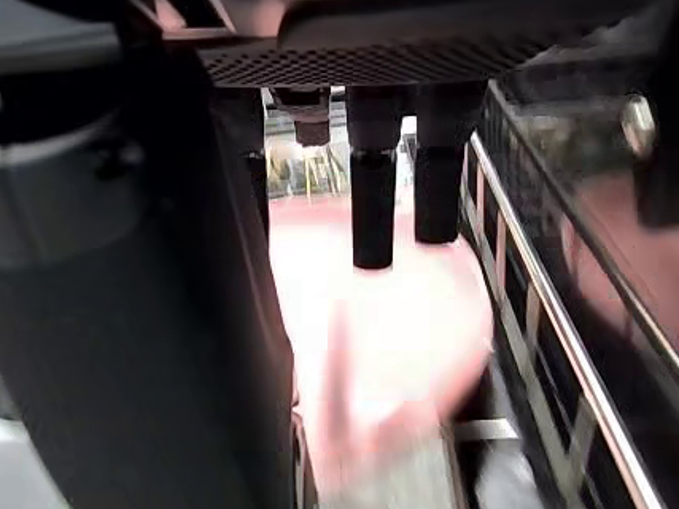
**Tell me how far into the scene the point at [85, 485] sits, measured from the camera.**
2.5 in.

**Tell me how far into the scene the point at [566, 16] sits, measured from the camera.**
2.3 in.

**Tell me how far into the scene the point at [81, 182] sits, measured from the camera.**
1.7 in.

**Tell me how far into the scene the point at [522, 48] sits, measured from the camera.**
2.7 in.

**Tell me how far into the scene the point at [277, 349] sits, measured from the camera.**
2.8 in.

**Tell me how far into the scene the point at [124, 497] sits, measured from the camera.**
2.5 in.

